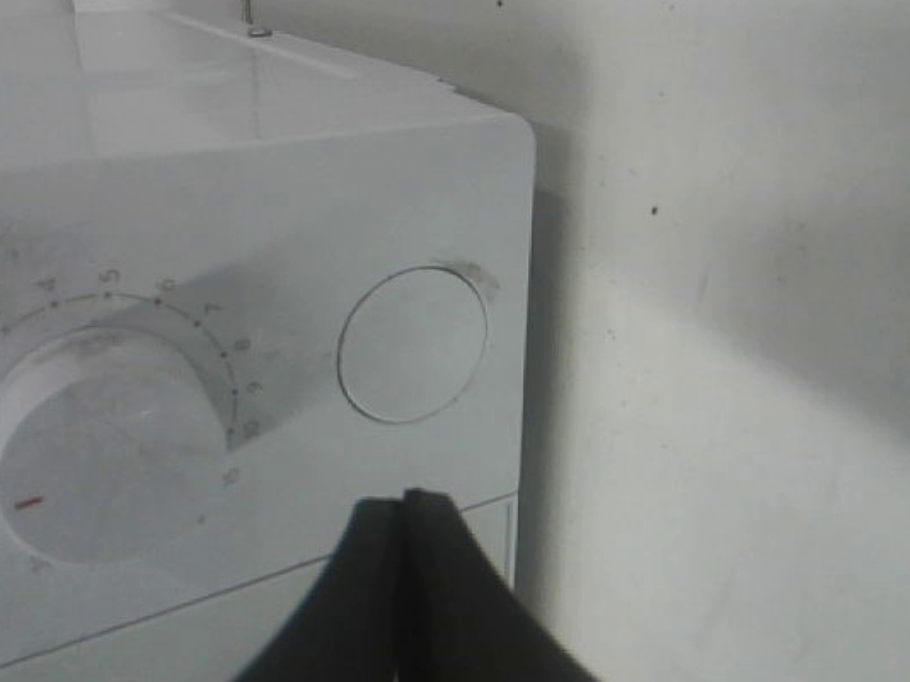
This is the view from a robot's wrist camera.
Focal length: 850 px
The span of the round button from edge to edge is 0.035 m.
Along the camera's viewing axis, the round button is 0.177 m out.
